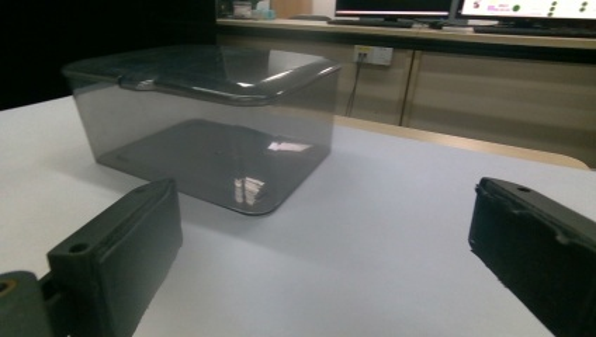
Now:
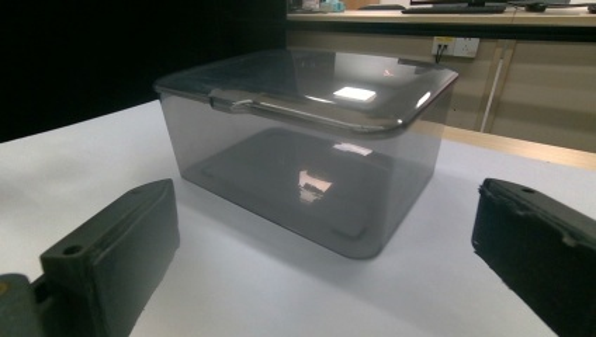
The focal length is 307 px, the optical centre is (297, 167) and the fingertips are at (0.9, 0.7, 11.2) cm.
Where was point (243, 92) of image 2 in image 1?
[148, 73]
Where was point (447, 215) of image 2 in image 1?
[337, 182]
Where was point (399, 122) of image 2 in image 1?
[278, 94]
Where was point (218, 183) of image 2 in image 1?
[133, 165]
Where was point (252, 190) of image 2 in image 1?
[164, 168]
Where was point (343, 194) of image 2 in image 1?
[241, 164]
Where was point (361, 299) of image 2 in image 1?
[258, 245]
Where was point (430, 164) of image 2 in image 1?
[324, 143]
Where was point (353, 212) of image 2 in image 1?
[248, 175]
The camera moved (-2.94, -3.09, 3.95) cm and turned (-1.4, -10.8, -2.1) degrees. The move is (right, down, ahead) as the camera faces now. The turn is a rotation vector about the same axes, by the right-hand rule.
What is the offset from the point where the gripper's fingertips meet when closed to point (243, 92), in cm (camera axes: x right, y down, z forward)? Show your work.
Same point in image 1: (148, 73)
Lens distortion: small
Corrected for the turn = (148, 73) rotated by (1.4, 10.8, 2.1) degrees = (217, 67)
Parallax in x = 217 − 243 = -26 px
Pixels from centre = 217 − 297 = -80 px
Depth = (focal length × move right − pixels from centre × move ahead) ÷ parallax = (307 × (-2.94) − (-80) × 3.95) ÷ (-26) = (-902.58 − (-316)) ÷ (-26) = -586.58 ÷ (-26) = 22.6 cm
Right of the camera = (x − centre x) × depth ÷ focal length = (243 − 297) × 22.6 ÷ 307 = -4.0 cm
Down from the camera = (y − centre y) × depth ÷ focal length = (92 − 167) × 22.6 ÷ 307 = -5.5 cm
Offset = (right, down, depth) − fingertips = (-4.0, -5.5, 22.6) − (0.9, 0.7, 11.2) = (-4.9, -6.2, 11.4) cm
Would the fingertips close on that exact spot? no
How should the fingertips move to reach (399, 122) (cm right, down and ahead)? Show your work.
Same point in image 1: (278, 94)
Lens distortion: small
Corrected for the turn = (278, 94) rotated by (1.4, 10.8, 2.1) degrees = (339, 86)
Parallax in x = 339 − 399 = -60 px
Pixels from centre = 339 − 297 = 42 px
Depth = (focal length × move right − pixels from centre × move ahead) ÷ parallax = (307 × (-2.94) − 42 × 3.95) ÷ (-60) = (-902.58 − 165.9) ÷ (-60) = -1068.48 ÷ (-60) = 17.8 cm
Right of the camera = (x − centre x) × depth ÷ focal length = (399 − 297) × 17.8 ÷ 307 = 5.9 cm
Down from the camera = (y − centre y) × depth ÷ focal length = (122 − 167) × 17.8 ÷ 307 = -2.6 cm
Offset = (right, down, depth) − fingertips = (5.9, -2.6, 17.8) − (0.9, 0.7, 11.2) = (5.0, -3.3, 6.6) cm
Would the fingertips close on that exact spot? no
